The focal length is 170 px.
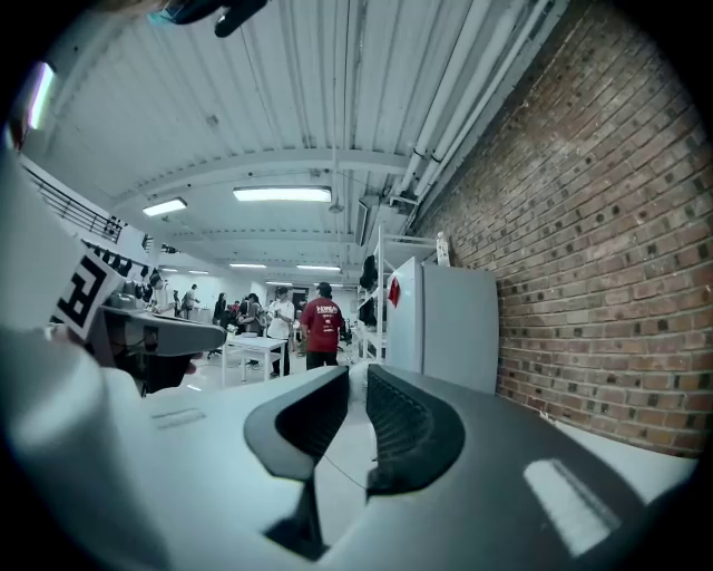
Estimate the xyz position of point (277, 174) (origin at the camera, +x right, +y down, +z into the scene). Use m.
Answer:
(-0.979, -1.311, 1.717)

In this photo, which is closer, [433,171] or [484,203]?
[484,203]

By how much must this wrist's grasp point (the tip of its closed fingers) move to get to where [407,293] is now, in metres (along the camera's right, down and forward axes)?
(0.250, 0.006, 0.702)

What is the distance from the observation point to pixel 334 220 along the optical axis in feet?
9.207

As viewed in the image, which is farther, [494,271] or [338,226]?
[338,226]

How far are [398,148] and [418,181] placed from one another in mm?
390

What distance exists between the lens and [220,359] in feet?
8.967

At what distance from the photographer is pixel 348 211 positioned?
2505 mm

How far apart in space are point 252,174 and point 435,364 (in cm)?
257.6

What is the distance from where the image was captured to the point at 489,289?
30.00 inches

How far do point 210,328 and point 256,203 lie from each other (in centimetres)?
287.9

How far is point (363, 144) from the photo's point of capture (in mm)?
1376

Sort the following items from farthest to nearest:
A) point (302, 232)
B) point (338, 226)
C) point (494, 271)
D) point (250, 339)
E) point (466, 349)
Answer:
1. point (302, 232)
2. point (338, 226)
3. point (250, 339)
4. point (494, 271)
5. point (466, 349)

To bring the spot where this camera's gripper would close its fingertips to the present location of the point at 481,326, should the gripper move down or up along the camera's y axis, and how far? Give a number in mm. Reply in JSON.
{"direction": "down", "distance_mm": 171}

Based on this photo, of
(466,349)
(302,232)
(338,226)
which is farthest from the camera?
(302,232)

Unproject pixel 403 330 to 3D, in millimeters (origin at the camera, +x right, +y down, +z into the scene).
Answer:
(233, 249, 819)

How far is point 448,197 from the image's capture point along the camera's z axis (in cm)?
133.9

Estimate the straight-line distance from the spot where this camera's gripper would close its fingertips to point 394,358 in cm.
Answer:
91.2

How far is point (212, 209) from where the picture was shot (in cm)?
222.4

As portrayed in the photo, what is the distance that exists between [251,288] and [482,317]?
5.773 metres

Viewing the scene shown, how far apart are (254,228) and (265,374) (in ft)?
9.091

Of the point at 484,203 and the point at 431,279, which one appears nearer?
the point at 431,279

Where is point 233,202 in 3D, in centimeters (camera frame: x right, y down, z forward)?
(-199.4, -127.2, 215.5)

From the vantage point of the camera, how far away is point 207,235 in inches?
120.44

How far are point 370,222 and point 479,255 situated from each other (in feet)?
5.424

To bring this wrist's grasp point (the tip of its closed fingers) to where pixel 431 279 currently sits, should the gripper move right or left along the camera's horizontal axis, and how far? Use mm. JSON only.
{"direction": "right", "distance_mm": 353}

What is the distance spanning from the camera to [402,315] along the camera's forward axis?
2.777 feet
